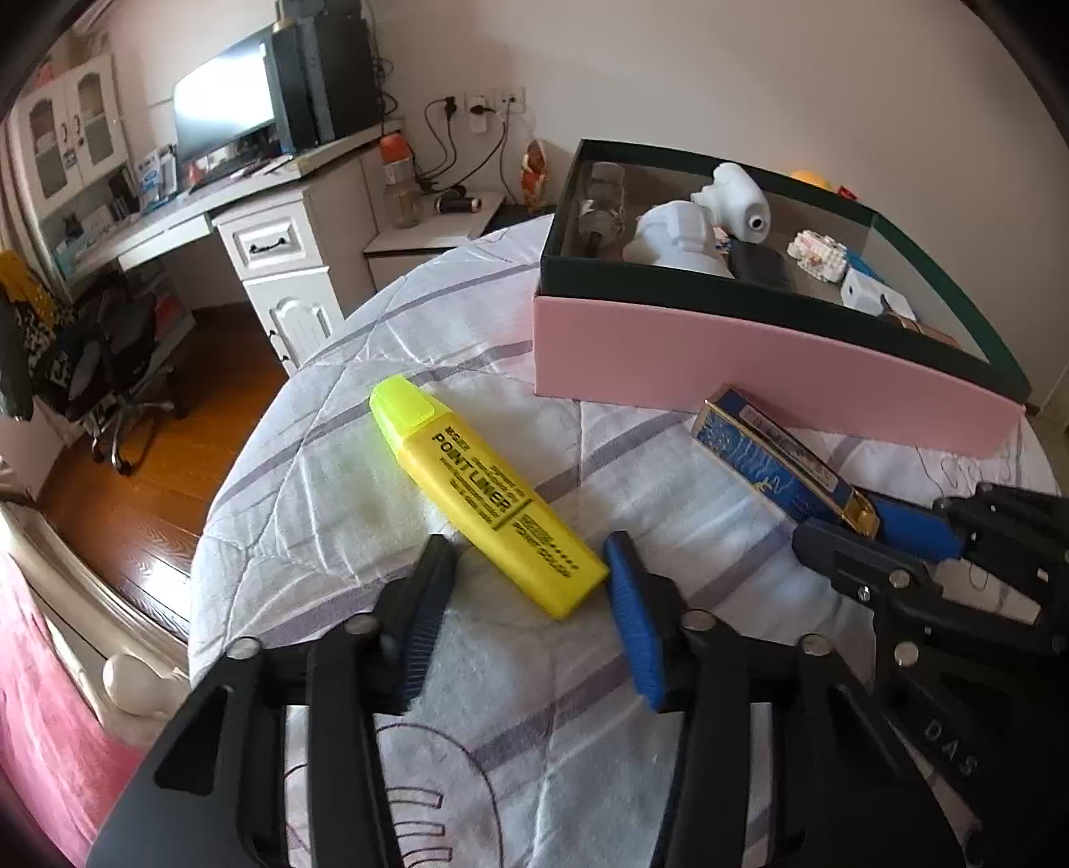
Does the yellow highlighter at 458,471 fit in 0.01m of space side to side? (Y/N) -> N
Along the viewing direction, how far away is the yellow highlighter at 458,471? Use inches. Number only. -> 4.8
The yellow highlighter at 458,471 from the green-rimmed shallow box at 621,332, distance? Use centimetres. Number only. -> 6.9
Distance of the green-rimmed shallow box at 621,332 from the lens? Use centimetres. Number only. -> 13.1
